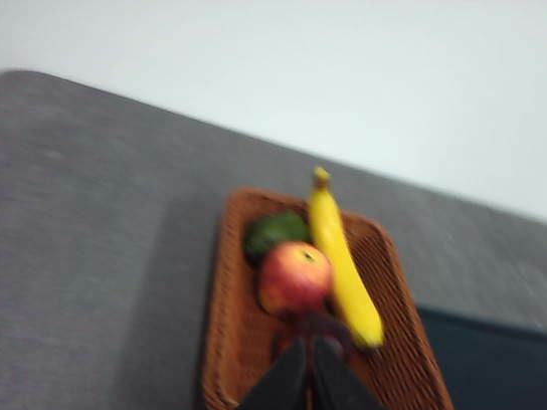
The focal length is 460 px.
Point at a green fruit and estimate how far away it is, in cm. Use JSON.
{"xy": [278, 228], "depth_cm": 46.6}
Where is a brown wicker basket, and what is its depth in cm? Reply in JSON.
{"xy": [400, 372], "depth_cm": 40.5}
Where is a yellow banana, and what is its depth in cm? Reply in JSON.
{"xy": [356, 309], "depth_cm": 43.3}
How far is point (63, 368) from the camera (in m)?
0.337
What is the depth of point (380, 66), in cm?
71.1
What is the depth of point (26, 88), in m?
0.619
